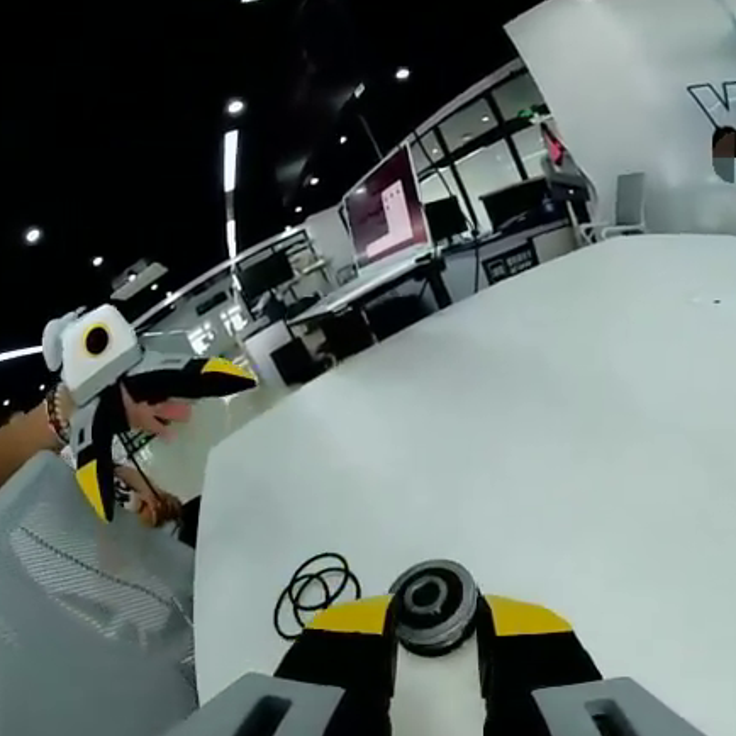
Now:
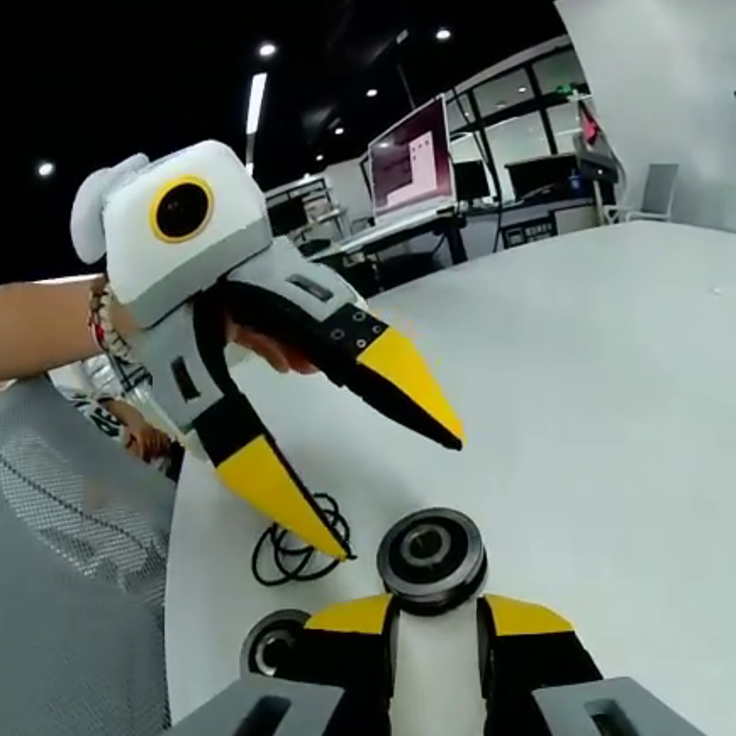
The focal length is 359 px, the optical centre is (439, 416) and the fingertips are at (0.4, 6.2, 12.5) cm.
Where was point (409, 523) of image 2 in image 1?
[412, 574]
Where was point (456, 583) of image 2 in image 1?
[454, 626]
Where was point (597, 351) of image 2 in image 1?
[578, 384]
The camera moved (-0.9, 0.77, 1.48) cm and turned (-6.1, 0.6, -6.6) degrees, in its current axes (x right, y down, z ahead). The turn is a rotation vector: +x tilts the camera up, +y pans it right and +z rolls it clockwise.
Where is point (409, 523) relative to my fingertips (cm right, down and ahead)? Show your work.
Same point in image 1: (412, 574)
Lens distortion: too large to triangulate
Estimated depth ~ 14.4 cm
Right of the camera = (x - centre x) * depth / focal length = (409 - 439) * 14.4 / 359 = -1.2 cm
Down from the camera = (y - centre y) * depth / focal length = (523 - 416) * 14.4 / 359 = 4.3 cm
From the fingertips = (right, down, depth) - fingertips = (-1.2, 4.3, 14.4) - (0.4, 6.2, 12.5) = (-1.6, -1.9, 1.9) cm
Between the fingers? no
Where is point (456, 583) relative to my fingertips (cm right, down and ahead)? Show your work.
Same point in image 1: (454, 626)
Lens distortion: too large to triangulate
Estimated depth ~ 11.7 cm
Right of the camera ~ 0.6 cm
Down from the camera ~ 5.9 cm
From the fingertips = (right, down, depth) - fingertips = (0.6, 5.9, 11.7) - (0.4, 6.2, 12.5) = (0.2, -0.3, -0.8) cm
Between the fingers? yes
